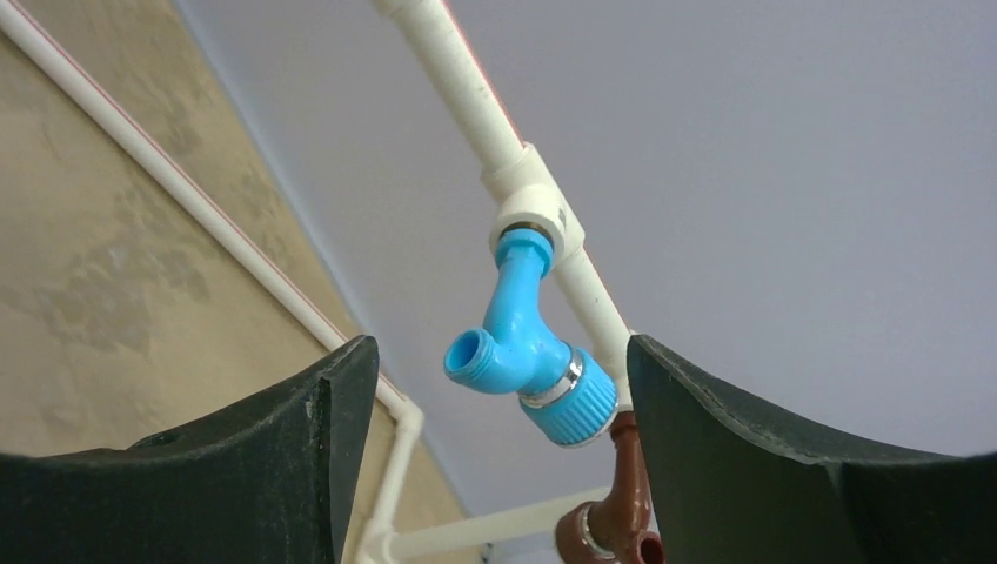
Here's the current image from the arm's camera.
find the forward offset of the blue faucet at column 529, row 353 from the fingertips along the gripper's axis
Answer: Counting only the direction the gripper points, the blue faucet at column 529, row 353 is ahead of the jaw tips by 20 millimeters.
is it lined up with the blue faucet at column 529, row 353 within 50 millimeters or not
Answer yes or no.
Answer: yes
